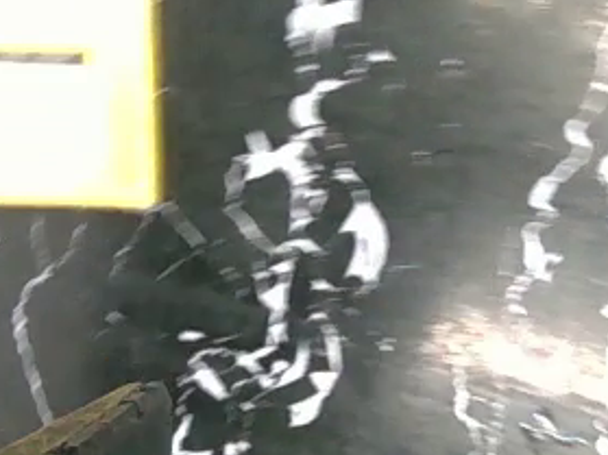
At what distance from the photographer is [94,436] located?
0.406 ft

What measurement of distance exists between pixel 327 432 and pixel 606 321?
101mm

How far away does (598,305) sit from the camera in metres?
0.300

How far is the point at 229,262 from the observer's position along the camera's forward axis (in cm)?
31.2

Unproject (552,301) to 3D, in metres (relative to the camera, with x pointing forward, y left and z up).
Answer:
(0.302, -0.082, -0.024)

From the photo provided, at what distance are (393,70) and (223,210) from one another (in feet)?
0.229

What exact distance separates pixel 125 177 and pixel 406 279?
0.306ft

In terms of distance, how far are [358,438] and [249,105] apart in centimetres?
11.5

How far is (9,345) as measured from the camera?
0.324 meters

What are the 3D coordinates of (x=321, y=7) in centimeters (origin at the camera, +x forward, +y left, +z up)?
(29.8, -0.7, 6.7)

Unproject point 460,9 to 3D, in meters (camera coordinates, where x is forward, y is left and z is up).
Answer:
(0.293, -0.049, 0.067)

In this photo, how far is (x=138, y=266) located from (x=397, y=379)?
0.301 ft

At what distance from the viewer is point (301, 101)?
302mm

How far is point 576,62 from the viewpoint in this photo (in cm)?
29.1

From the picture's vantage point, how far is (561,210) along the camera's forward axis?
29.7 cm

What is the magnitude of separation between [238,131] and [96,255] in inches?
2.40

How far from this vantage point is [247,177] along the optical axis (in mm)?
307

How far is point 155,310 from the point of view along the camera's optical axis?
0.317 metres
